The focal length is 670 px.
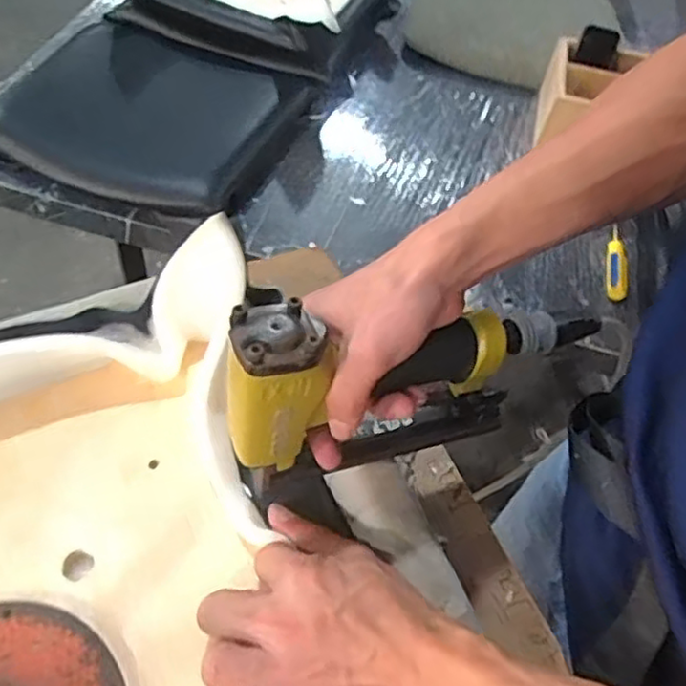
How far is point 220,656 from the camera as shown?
14.58 inches

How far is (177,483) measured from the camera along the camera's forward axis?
459 millimetres

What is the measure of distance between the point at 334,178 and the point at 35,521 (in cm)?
83.6

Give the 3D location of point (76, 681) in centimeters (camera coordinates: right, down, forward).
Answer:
(-14.1, 17.7, 37.9)

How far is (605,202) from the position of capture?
1.230 feet

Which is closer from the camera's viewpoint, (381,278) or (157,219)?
(381,278)

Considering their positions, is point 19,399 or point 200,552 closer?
point 200,552

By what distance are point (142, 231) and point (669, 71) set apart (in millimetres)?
876

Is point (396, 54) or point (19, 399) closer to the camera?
point (19, 399)

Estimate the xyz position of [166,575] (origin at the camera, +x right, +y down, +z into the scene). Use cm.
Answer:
(-10.6, 13.7, 42.2)

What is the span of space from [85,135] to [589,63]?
36.85 inches

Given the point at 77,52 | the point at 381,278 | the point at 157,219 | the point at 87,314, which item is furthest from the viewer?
the point at 77,52

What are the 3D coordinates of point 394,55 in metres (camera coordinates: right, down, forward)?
(0.109, -0.608, 1.359)

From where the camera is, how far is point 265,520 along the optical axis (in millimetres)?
435

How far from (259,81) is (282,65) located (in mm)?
54

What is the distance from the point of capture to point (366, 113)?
1.27m

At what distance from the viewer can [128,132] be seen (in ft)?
3.95

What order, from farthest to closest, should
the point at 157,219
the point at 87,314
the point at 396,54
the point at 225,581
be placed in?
the point at 396,54 → the point at 157,219 → the point at 87,314 → the point at 225,581

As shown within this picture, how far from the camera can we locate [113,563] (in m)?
0.42

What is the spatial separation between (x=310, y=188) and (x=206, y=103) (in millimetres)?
280

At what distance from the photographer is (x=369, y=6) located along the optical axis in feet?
4.36

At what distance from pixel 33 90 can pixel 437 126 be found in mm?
737

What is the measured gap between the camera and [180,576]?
422mm
